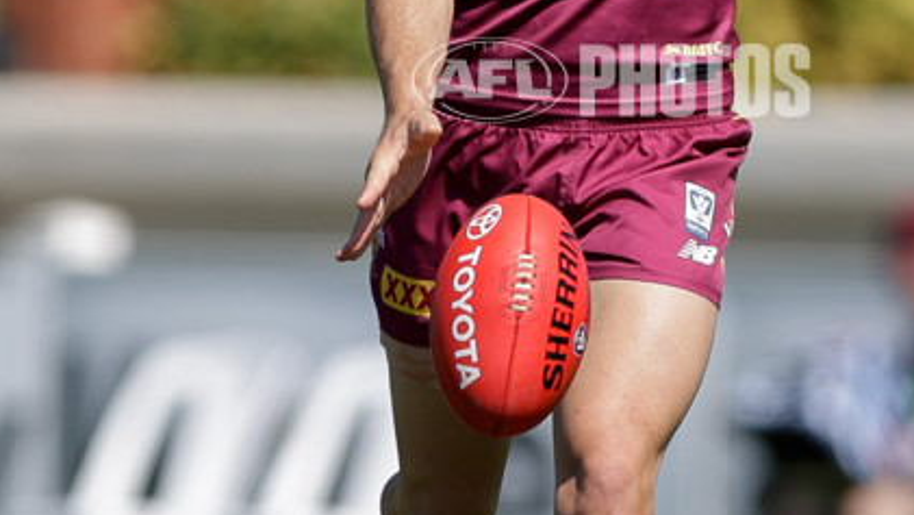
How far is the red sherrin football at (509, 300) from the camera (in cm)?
510.9
